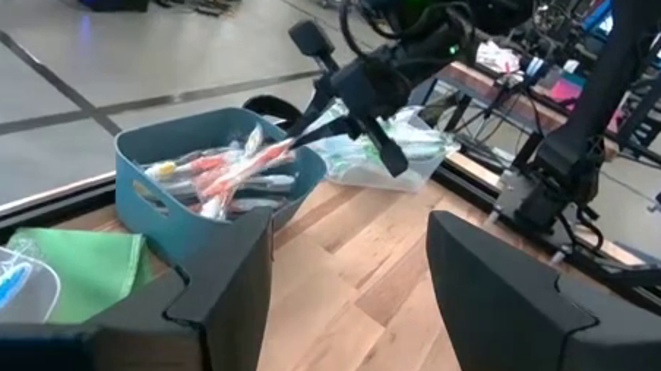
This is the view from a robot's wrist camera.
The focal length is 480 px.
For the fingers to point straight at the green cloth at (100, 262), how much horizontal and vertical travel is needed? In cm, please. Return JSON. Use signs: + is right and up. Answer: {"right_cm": -17.5, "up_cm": -15.4}
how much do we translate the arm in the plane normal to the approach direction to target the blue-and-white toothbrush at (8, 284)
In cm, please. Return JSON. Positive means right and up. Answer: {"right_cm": -17.8, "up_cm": -10.3}
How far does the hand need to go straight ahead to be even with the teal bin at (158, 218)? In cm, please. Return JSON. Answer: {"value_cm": 26.4}
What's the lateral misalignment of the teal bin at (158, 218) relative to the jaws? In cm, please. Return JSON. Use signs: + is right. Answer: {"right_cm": -13.6}
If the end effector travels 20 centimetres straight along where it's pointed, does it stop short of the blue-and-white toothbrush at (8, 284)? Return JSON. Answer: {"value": false}
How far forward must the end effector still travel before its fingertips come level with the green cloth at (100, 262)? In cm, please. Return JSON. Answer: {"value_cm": 22.7}
